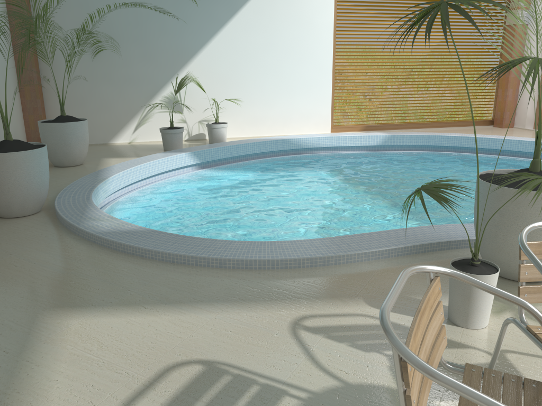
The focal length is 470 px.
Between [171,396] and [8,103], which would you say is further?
[8,103]

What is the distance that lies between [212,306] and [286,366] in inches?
28.1

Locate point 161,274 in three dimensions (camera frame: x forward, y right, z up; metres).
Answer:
(3.22, -0.75, -0.49)

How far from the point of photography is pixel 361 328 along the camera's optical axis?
2.54 m

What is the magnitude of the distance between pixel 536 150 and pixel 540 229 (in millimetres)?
520

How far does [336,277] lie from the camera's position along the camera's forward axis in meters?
3.16

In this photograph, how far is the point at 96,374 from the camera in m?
2.17

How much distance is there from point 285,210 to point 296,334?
3.07 metres

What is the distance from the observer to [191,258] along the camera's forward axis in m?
3.34

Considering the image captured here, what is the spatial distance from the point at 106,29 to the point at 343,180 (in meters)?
4.92

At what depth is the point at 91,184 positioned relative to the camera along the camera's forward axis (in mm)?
5390

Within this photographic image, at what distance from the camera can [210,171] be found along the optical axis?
7.58 metres

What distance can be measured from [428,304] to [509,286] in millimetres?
1870

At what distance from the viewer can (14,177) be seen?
4.24 metres

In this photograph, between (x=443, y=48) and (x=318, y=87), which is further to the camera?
(x=443, y=48)

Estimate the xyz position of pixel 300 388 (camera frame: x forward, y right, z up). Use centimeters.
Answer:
(207, 13, -82)

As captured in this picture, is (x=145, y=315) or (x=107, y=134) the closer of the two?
(x=145, y=315)

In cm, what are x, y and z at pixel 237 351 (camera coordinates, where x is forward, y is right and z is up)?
(234, -17, -74)

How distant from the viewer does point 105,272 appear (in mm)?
3253

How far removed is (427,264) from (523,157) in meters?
6.33

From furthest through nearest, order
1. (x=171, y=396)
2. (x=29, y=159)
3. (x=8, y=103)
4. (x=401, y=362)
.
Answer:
(x=8, y=103) → (x=29, y=159) → (x=171, y=396) → (x=401, y=362)

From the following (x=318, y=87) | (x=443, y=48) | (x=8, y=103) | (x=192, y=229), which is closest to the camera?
(x=192, y=229)

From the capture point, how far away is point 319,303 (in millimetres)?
2806
